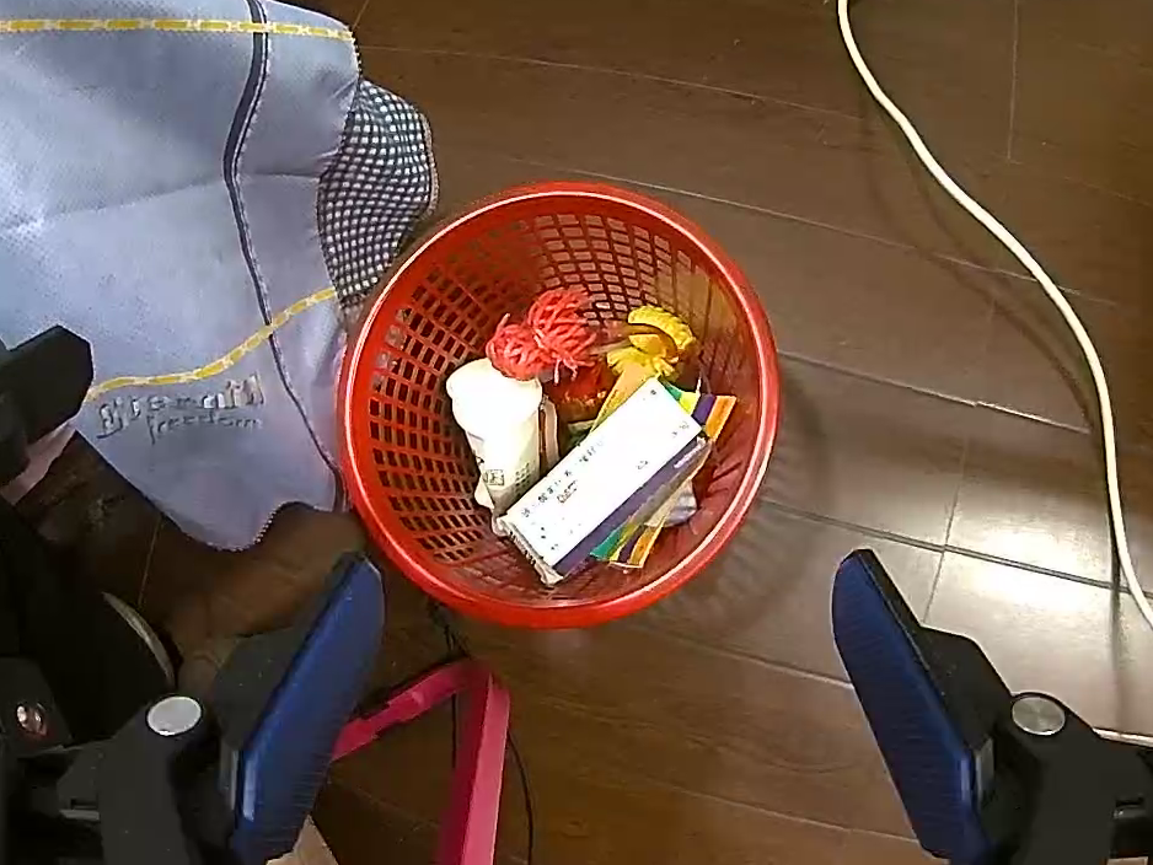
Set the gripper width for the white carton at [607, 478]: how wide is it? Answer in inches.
Around 2in, I'd say.
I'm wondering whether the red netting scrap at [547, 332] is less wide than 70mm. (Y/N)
Y
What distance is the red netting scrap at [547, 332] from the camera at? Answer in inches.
That's 16in.
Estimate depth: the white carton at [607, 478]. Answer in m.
Roughly 0.37m from the viewpoint.
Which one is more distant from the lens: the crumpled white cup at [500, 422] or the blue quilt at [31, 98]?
I'd go with the crumpled white cup.
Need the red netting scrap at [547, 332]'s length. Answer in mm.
It measures roughly 61mm.
